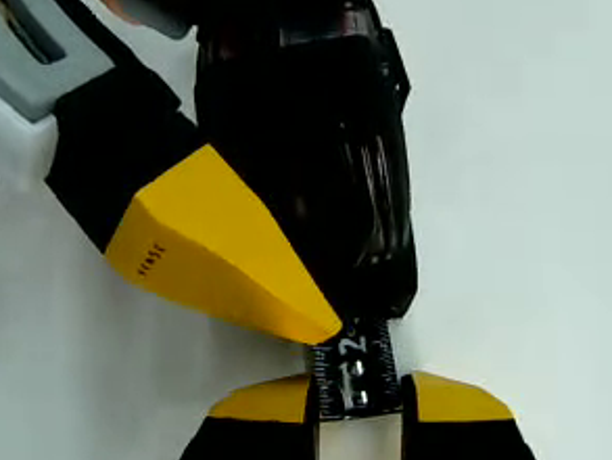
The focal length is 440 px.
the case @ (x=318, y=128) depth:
97mm
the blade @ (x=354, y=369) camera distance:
114mm
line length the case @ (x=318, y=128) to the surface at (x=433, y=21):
124mm
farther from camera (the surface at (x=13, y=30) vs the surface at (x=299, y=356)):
the surface at (x=299, y=356)
